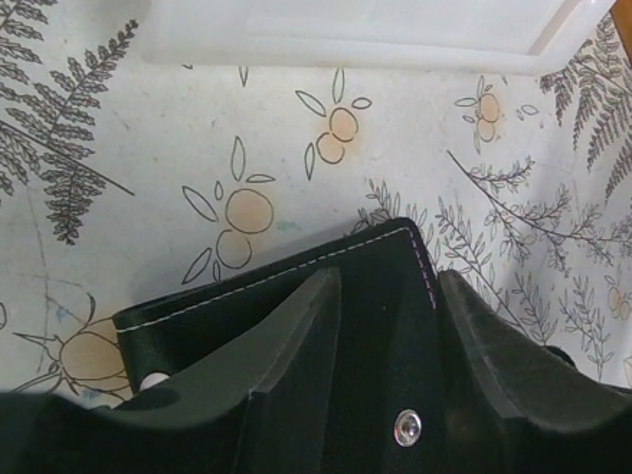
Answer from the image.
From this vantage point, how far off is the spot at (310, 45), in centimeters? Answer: 12.4 cm.
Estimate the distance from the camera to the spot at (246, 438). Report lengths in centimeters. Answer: 6.3 cm.
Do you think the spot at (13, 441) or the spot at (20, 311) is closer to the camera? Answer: The spot at (13, 441).
